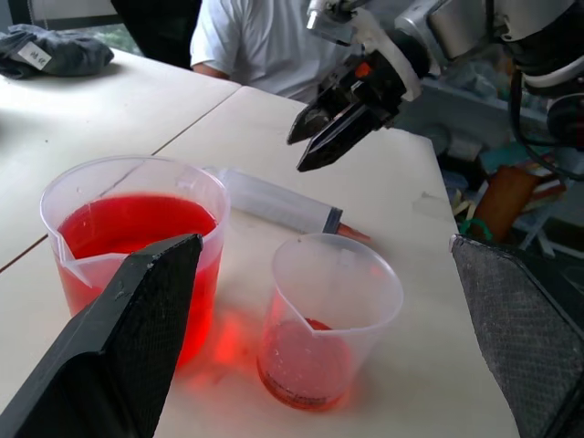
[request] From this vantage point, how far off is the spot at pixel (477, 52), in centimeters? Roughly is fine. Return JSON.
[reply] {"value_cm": 30}
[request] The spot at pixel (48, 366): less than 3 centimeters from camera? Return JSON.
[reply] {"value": false}
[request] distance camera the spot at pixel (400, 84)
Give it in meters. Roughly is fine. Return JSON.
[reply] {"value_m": 0.29}
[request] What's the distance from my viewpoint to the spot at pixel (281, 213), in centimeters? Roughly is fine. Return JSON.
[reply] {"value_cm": 36}
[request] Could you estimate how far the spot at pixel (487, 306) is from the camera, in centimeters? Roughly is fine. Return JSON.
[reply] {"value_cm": 8}
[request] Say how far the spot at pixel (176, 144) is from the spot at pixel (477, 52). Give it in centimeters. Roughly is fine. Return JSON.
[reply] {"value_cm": 35}
